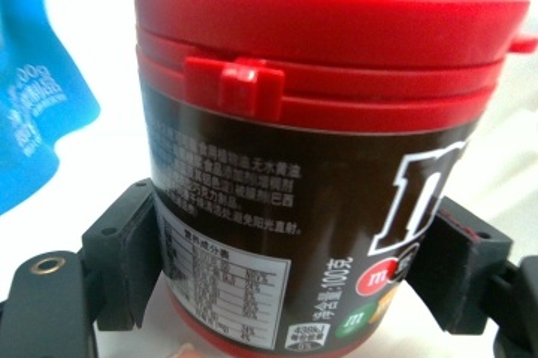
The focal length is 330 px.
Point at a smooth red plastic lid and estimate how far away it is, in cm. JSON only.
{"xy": [374, 33], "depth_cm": 3.8}
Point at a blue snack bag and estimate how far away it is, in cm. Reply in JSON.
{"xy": [11, 96], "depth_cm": 10.4}
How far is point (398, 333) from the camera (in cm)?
10.0
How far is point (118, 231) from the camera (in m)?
0.067
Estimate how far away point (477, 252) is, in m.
0.066
